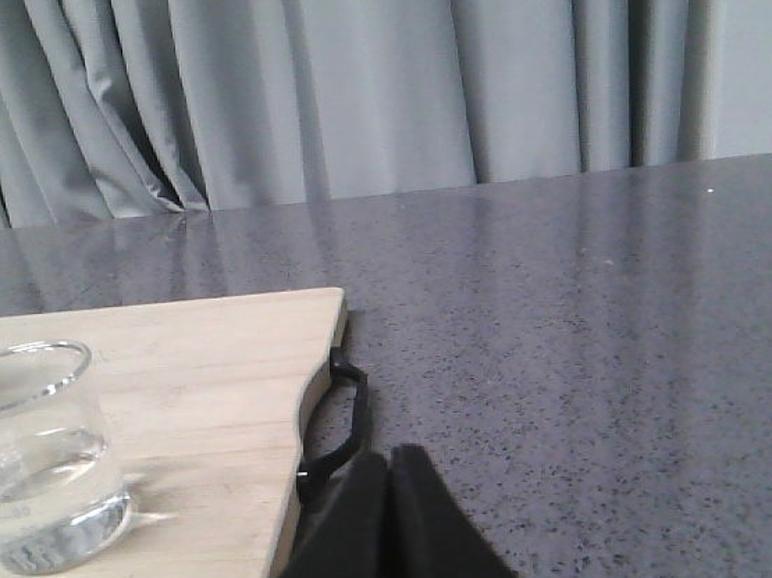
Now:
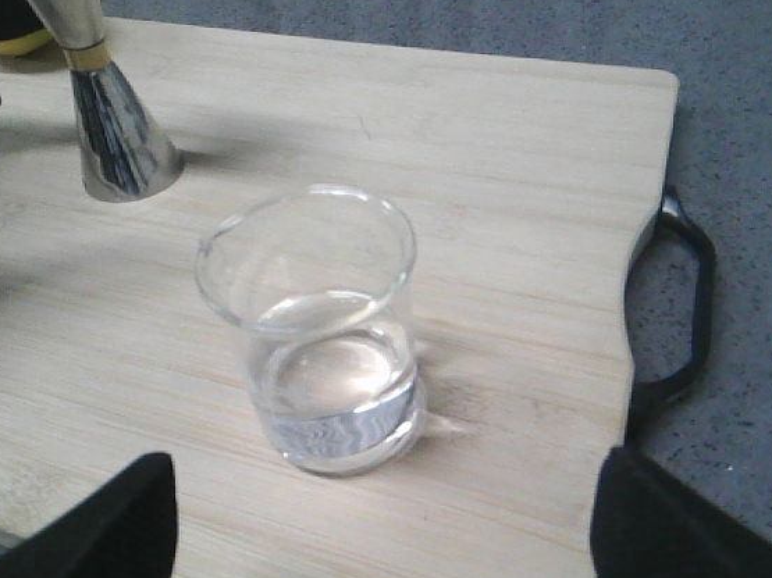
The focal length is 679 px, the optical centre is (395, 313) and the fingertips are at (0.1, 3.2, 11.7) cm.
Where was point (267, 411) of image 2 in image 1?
out of view
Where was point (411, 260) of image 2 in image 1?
[81, 367]
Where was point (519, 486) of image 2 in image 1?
[209, 537]
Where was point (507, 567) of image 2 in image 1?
out of view
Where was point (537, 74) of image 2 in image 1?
[241, 303]
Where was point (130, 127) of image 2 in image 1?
out of view
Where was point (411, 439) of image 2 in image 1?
[123, 532]
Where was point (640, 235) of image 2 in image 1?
[313, 378]
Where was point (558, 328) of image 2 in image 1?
[247, 440]
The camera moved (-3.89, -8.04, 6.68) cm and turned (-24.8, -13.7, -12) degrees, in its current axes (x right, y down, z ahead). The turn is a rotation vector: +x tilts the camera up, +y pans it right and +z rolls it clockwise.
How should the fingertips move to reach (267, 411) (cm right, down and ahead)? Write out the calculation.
In image 1: out of view, so can't triangulate
Depth ~ 17.5 cm
Right of the camera = (x - centre x) * depth / focal length = (267 - 395) * 17.5 / 679 = -3.3 cm
Down from the camera = (y - centre y) * depth / focal length = (411 - 313) * 17.5 / 679 = 2.5 cm
From the fingertips = (right, down, depth) - fingertips = (-3.3, 2.5, 17.5) - (0.1, 3.2, 11.7) = (-3.4, -0.7, 5.8) cm
Would closing now pinch that exact spot? no
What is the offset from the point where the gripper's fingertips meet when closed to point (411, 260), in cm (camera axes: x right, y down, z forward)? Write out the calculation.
In image 1: (81, 367)
Lens distortion: small
With the camera's turn undone = (81, 367) rotated by (24.8, 13.7, 12) degrees = (273, 19)
Disparity in y = 19 - 260 = -241 px
Pixels from centre = 19 - 313 = -294 px
Depth = (focal length * move down - pixels from centre * move ahead) / disparity = (679 * (-8.04) - (-294) * 6.68) / (-241) = (-5459.16 - (-1963.92)) / (-241) = -3495.24 / (-241) = 14.5 cm
Right of the camera = (x - centre x) * depth / focal length = (411 - 395) * 14.5 / 679 = 0.3 cm
Down from the camera = (y - centre y) * depth / focal length = (260 - 313) * 14.5 / 679 = -1.1 cm
From the fingertips = (right, down, depth) - fingertips = (0.3, -1.1, 14.5) - (0.1, 3.2, 11.7) = (0.2, -4.3, 2.8) cm
Would closing now pinch that exact spot? no
